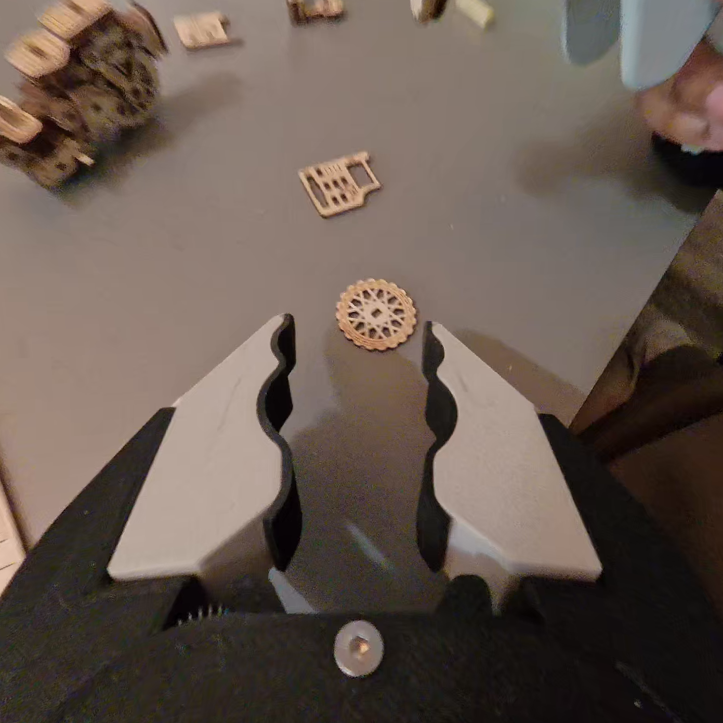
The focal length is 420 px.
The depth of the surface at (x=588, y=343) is 185 millimeters.
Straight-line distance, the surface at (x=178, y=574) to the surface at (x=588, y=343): 182 millimeters.
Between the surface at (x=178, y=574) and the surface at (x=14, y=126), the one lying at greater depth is the surface at (x=14, y=126).
